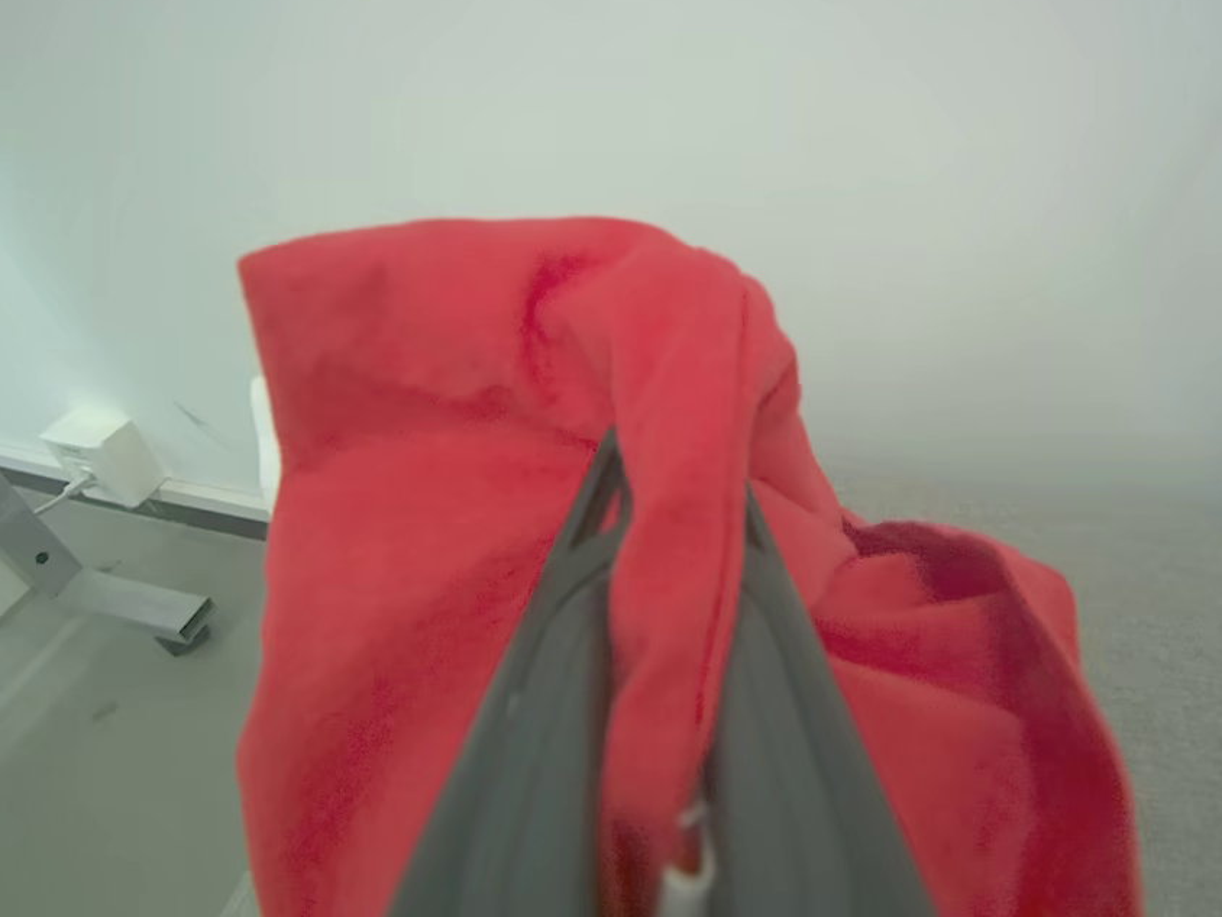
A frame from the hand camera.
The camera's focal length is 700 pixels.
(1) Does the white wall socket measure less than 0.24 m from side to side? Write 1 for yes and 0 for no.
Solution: 1
